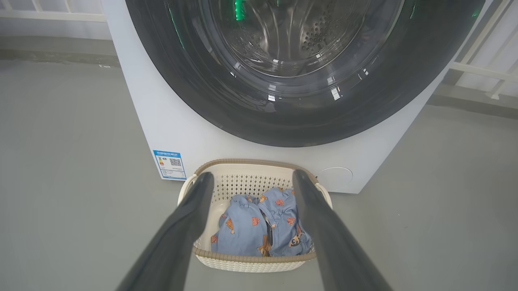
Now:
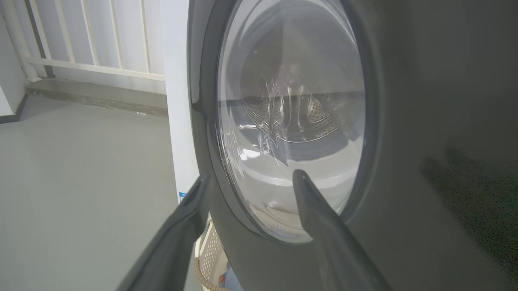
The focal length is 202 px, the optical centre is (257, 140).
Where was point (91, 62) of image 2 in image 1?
[32, 7]
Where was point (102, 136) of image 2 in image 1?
[62, 96]
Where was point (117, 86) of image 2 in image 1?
[71, 36]
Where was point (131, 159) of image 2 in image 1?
[98, 120]
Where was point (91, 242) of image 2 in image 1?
[60, 214]
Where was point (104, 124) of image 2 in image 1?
[62, 82]
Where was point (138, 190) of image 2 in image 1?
[110, 153]
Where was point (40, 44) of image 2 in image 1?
out of view
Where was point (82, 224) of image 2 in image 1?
[48, 196]
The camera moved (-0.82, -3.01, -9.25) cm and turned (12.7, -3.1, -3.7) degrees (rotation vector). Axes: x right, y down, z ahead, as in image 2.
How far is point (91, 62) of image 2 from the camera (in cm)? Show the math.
In image 1: (32, 7)
Lens distortion: too large to triangulate
Depth ≈ 116.4 cm
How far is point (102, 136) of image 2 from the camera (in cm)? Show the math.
In image 1: (62, 96)
Lens distortion: too large to triangulate
Depth ≈ 99.6 cm
